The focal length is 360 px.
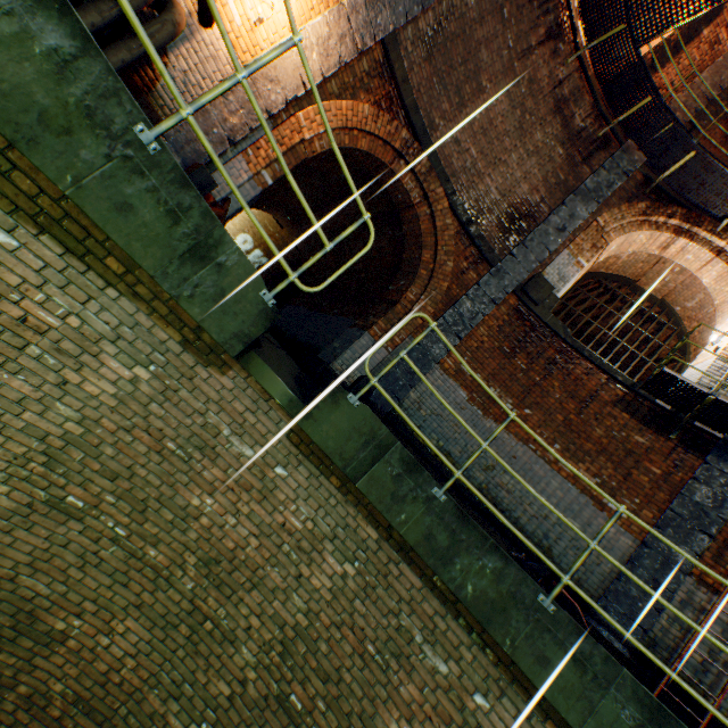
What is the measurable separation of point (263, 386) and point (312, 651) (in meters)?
2.96

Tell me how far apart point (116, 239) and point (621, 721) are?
5562 mm

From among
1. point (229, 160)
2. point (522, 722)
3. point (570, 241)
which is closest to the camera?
point (522, 722)

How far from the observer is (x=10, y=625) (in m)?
3.44

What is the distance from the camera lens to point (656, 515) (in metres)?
6.55

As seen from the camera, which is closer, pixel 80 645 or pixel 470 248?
pixel 80 645

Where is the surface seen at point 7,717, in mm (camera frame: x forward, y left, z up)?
(3521, 3450, -3417)

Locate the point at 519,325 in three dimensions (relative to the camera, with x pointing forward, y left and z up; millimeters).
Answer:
(8312, -3546, 870)

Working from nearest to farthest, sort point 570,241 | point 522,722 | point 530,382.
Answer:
1. point 522,722
2. point 530,382
3. point 570,241

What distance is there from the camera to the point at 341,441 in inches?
157

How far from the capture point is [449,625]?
398 cm

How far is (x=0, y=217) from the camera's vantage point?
93.2 inches

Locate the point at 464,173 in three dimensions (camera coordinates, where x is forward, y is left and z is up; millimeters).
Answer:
(8031, -2221, 4204)

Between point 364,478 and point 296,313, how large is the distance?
12.1 metres

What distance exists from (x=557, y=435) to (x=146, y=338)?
757cm

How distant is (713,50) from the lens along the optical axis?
30.2 feet

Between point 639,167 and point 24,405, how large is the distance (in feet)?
42.0

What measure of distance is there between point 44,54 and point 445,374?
722 centimetres

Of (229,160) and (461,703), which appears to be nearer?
(461,703)

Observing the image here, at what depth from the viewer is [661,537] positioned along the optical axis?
3641 mm

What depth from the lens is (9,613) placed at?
3418 mm

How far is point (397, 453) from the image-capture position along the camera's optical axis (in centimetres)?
414

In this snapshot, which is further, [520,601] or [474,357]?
[474,357]
